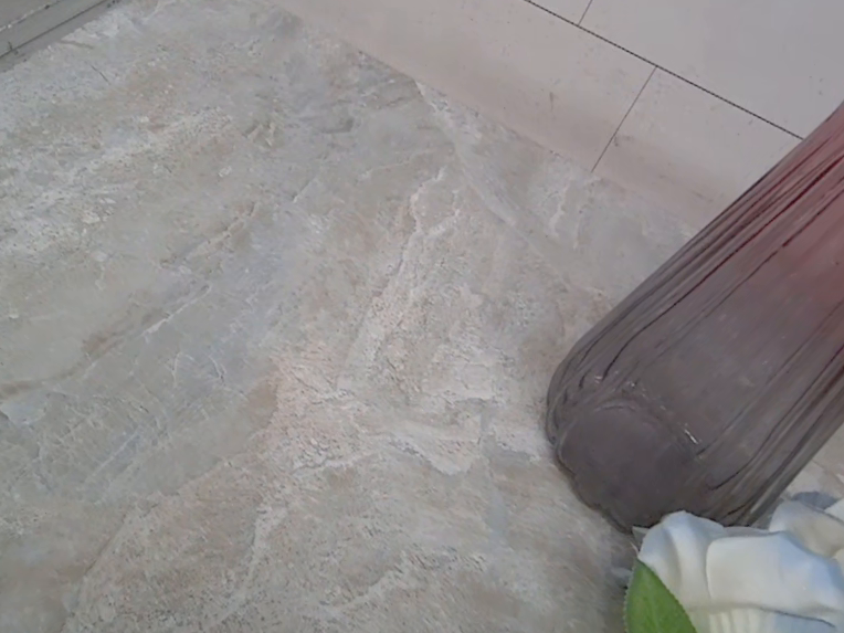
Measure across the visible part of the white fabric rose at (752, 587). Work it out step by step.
Actual size: about 4.5 cm
Edges: (697, 629), (804, 549)
Apparent size = sqrt((804 - 697)^2 + (629 - 549)^2) = 134 px
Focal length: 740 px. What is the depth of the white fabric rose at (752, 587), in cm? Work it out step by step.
Depth = focal length * actual size / apparent size = 740 * 4.5 / 134 = 24.9 cm
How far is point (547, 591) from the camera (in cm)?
29.5
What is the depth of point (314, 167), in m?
0.435
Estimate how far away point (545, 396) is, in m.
0.365
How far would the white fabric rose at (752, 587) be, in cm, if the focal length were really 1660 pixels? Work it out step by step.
Depth = focal length * actual size / apparent size = 1660 * 4.5 / 134 = 55.7 cm
